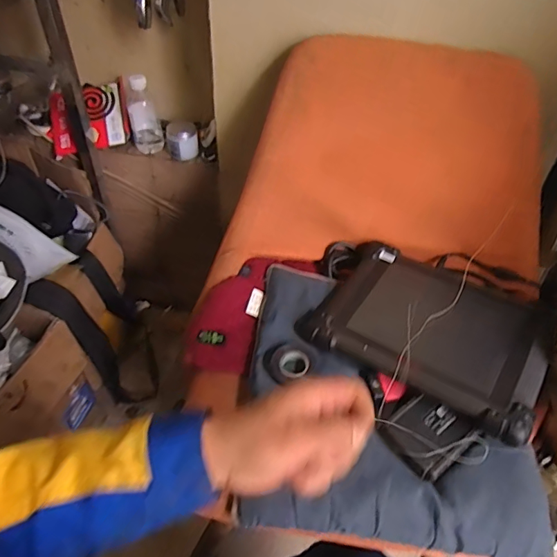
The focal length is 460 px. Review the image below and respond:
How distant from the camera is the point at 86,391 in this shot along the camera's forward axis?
0.99 metres

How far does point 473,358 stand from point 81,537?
18.60 inches

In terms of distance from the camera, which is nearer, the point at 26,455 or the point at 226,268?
the point at 26,455

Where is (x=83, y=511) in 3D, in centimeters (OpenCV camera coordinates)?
(-14.5, 17.4, 35.2)

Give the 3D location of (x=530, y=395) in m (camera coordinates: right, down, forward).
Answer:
(0.301, 0.139, 0.550)

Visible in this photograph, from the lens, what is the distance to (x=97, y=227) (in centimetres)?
98.4

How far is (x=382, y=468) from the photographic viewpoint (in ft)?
1.76

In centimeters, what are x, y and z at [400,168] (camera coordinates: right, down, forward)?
(19.0, -17.2, 71.7)

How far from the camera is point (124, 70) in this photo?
0.98 m

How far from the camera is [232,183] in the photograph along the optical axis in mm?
942

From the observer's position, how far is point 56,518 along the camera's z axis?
13.80 inches

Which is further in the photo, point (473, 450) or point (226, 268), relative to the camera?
point (226, 268)

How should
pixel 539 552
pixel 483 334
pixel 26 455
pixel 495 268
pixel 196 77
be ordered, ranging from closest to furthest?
pixel 26 455, pixel 539 552, pixel 483 334, pixel 495 268, pixel 196 77

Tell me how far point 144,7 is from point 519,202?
696 mm

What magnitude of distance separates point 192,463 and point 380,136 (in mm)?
546

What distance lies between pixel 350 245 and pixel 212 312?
256mm

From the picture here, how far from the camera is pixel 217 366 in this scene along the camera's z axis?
66.3 centimetres

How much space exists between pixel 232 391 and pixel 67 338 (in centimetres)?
36.8

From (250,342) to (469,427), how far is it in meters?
0.31

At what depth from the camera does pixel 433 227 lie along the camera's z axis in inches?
28.47

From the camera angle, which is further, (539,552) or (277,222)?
(277,222)

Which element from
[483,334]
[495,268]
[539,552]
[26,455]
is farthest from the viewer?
[495,268]

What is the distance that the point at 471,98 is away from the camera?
655 mm
